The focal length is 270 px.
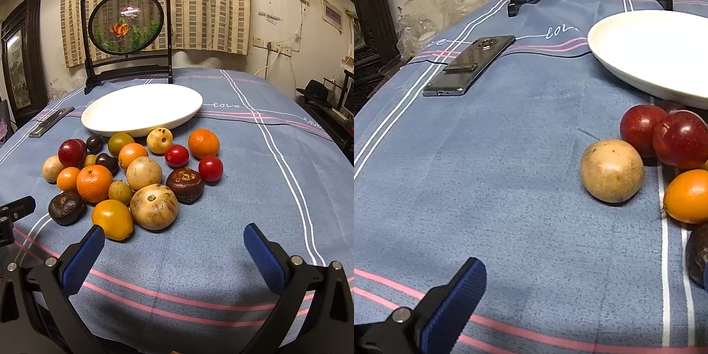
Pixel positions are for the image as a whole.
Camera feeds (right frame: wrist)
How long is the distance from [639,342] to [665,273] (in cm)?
4.6

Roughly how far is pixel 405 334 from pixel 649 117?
18.3 cm

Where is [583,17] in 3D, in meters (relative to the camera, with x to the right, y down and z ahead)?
(0.076, -0.277, 0.400)

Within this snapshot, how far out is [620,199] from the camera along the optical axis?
0.164 meters

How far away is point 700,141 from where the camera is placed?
135 mm

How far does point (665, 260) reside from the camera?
0.456 ft

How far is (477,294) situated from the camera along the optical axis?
0.340 feet

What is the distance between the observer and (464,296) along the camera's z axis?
0.304ft

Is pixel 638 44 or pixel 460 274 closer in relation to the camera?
pixel 460 274

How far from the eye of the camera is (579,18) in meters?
0.399

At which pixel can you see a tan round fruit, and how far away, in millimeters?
[613, 171], 159 millimeters

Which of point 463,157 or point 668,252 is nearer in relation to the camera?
point 668,252

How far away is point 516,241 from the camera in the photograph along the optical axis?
0.169m

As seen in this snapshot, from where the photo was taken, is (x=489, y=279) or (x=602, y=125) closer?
(x=489, y=279)

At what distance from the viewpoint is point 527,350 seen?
117 millimetres

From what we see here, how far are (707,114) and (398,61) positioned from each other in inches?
57.67

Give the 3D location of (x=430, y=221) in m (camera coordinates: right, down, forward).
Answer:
(-0.079, 0.033, 0.195)

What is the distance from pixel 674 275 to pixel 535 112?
187 millimetres

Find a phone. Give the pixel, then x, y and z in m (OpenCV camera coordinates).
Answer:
(469, 65), at (-0.088, -0.148, 0.337)
